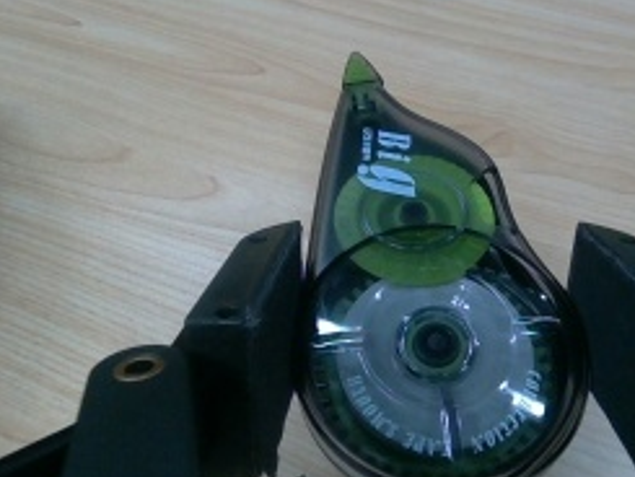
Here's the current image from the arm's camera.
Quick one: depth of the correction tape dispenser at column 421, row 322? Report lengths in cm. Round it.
It's about 8 cm away.

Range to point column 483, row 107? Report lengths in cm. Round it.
Its depth is about 22 cm.

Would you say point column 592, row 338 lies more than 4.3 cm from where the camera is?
Yes

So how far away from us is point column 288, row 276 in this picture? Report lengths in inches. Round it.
I'd estimate 4 in.

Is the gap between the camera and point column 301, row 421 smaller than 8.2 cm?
No

